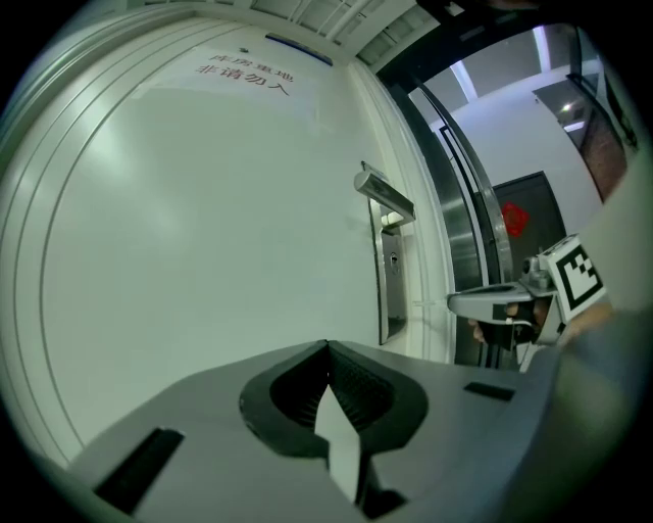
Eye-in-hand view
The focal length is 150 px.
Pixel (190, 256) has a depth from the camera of 11 cm.
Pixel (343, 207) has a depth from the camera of 22 cm.
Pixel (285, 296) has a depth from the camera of 15 cm.
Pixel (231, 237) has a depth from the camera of 13 cm.
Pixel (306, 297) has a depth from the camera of 17 cm.
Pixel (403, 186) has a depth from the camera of 31 cm.
